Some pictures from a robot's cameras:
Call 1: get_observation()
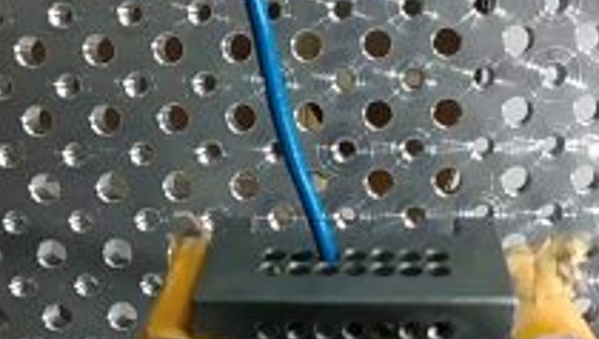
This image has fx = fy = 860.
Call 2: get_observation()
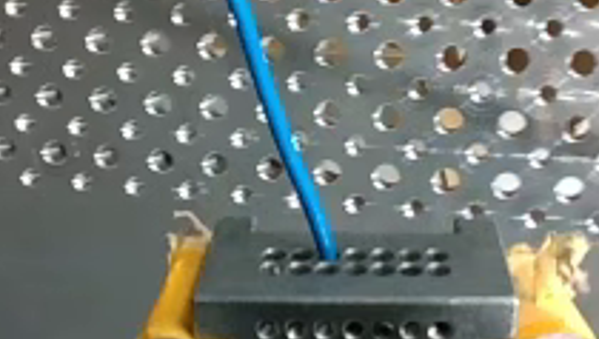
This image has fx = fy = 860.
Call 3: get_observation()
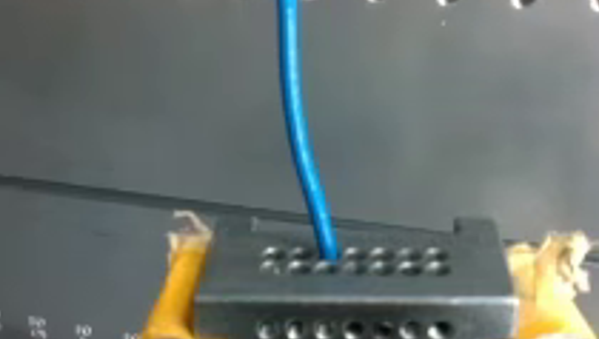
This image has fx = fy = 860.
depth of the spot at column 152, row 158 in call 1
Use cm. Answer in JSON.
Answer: {"estimate_cm": 26.3}
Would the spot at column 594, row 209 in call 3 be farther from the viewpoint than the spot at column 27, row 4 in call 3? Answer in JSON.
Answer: {"estimate": false}
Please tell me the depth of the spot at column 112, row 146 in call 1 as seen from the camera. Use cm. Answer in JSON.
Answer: {"estimate_cm": 26.3}
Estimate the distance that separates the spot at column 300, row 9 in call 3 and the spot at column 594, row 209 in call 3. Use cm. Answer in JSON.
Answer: {"estimate_cm": 10.0}
